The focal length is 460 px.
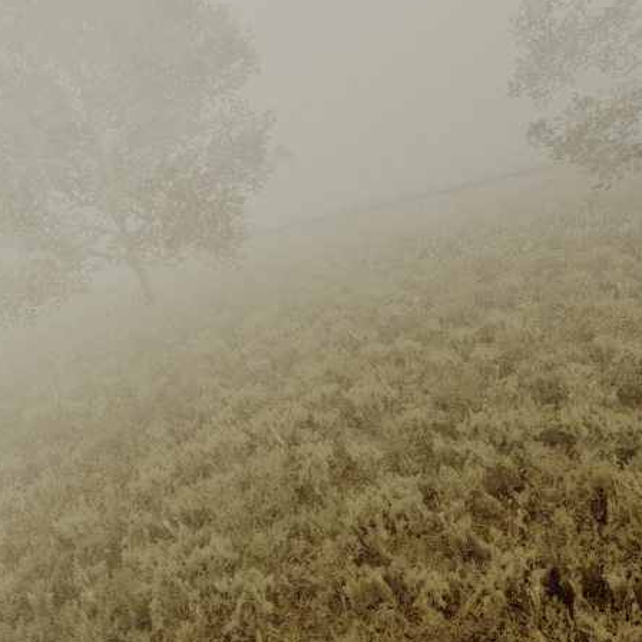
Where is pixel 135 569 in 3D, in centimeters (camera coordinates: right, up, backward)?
(-214, -285, -513)

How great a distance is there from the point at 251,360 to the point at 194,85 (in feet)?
44.3

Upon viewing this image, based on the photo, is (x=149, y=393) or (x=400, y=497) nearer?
(x=400, y=497)

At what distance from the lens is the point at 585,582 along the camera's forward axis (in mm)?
4199

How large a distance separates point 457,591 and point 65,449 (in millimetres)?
6668

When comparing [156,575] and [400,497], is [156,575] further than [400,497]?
No

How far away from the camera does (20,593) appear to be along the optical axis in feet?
15.8

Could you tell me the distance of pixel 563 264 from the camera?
1236 centimetres

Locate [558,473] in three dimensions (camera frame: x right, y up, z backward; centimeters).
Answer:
(227, -148, -484)

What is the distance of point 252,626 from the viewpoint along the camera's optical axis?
4.19m

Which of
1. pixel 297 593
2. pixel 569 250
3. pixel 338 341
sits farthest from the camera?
pixel 569 250

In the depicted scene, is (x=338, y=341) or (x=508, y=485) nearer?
(x=508, y=485)

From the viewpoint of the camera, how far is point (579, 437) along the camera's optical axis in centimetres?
571

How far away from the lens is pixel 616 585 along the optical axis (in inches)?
156

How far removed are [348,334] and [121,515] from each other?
5.78 m

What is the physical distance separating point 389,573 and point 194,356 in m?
8.20

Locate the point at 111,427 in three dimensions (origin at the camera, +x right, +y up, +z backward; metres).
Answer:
(-3.69, -1.87, -7.70)

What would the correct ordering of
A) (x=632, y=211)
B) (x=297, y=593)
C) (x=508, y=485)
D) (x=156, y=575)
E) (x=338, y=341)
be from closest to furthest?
(x=156, y=575) < (x=297, y=593) < (x=508, y=485) < (x=338, y=341) < (x=632, y=211)

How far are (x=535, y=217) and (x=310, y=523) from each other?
49.8 feet

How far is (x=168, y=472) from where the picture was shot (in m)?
6.17

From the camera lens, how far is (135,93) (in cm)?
1644

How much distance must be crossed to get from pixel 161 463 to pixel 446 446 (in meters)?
3.97

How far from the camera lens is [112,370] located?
1226 centimetres
